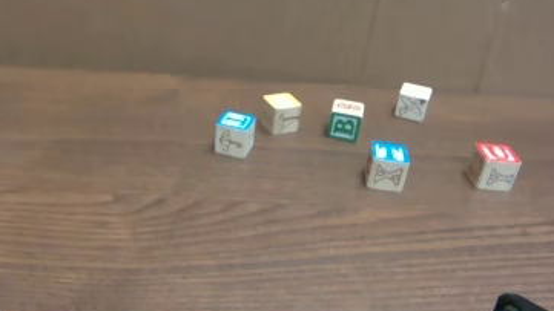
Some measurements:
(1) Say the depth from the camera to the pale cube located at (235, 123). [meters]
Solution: Approximately 0.446 m.
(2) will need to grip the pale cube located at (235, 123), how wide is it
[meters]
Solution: Approximately 0.034 m.
